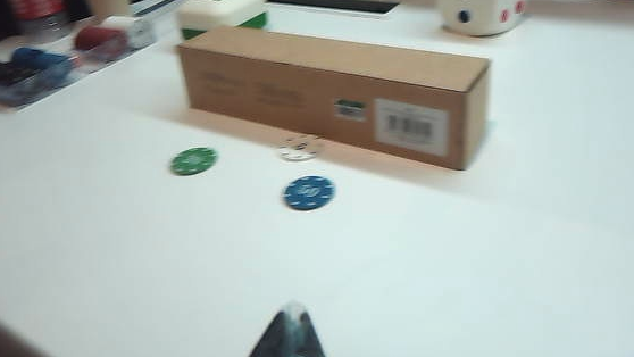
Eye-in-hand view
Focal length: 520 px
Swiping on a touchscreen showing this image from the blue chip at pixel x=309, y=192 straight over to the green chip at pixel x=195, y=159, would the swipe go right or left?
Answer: Left
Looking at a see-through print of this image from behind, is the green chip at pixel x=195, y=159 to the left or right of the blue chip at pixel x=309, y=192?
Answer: Right
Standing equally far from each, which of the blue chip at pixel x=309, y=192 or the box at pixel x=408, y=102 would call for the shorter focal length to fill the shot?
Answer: The box
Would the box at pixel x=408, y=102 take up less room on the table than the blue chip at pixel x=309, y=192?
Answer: No
